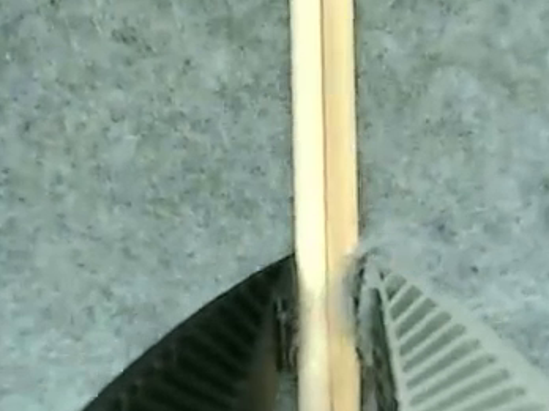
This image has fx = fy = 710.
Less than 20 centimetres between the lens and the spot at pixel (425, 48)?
yes

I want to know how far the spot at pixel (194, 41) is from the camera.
14.9 centimetres or so.

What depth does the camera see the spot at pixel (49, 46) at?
It's 15.2 centimetres away.

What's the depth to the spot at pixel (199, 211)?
Roughly 15.0 centimetres from the viewpoint.

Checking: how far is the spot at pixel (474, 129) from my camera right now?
Looks like 13.9 centimetres.

